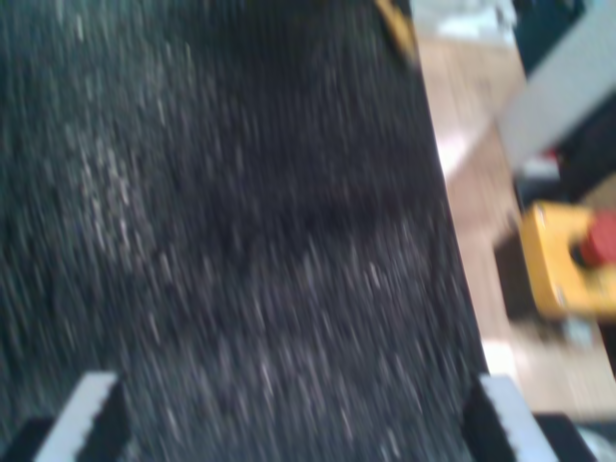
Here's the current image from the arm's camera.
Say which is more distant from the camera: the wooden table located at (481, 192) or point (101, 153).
wooden table located at (481, 192)

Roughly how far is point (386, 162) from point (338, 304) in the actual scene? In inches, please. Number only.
4.6

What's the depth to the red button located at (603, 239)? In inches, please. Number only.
15.5

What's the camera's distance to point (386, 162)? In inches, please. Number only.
16.5

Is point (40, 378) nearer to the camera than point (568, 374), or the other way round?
point (40, 378)

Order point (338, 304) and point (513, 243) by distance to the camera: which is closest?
point (338, 304)

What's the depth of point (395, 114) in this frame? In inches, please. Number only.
17.3

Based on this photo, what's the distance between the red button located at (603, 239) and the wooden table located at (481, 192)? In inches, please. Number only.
4.6

